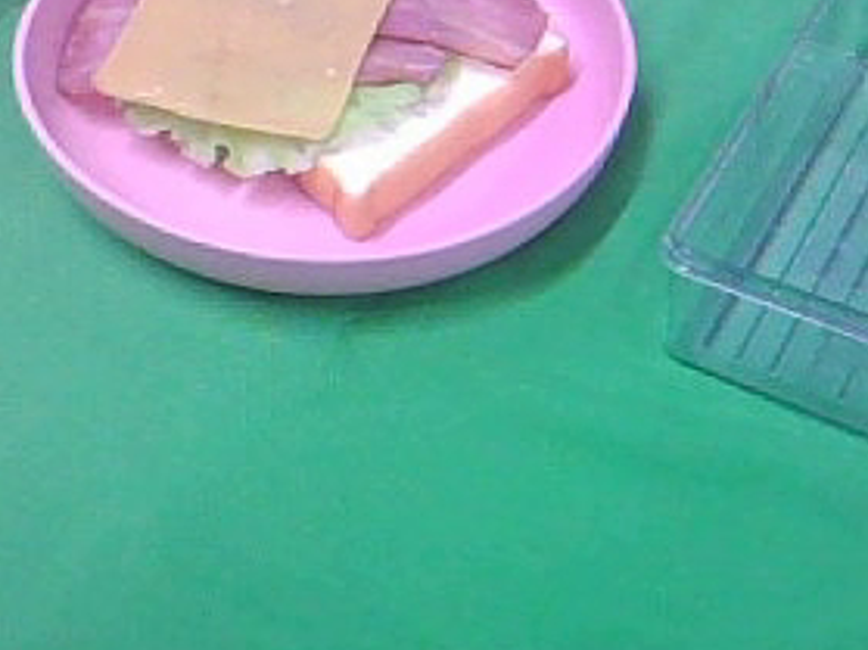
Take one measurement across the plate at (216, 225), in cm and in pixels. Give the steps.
Actual size ~ 19.7 cm
Edges: (17, 80), (633, 80)
Size in the image = 633 - 17 = 616 px
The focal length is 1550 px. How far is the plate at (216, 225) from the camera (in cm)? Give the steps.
Distance = focal length * actual size / size in the image = 1550 * 19.7 / 616 = 49.6 cm
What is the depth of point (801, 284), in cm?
48.7
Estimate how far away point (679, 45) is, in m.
0.566
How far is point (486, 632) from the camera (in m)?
0.404
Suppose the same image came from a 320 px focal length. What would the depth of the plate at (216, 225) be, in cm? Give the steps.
Distance = focal length * actual size / size in the image = 320 * 19.7 / 616 = 10.2 cm
